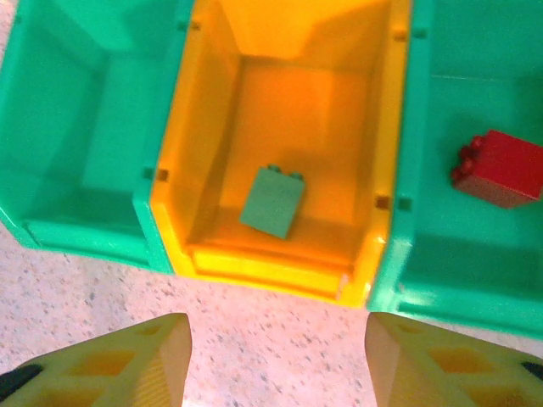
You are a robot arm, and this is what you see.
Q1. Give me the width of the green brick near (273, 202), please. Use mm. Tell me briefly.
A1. Maybe 32 mm.

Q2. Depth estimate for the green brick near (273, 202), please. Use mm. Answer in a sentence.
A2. It's roughly 210 mm from the lens.

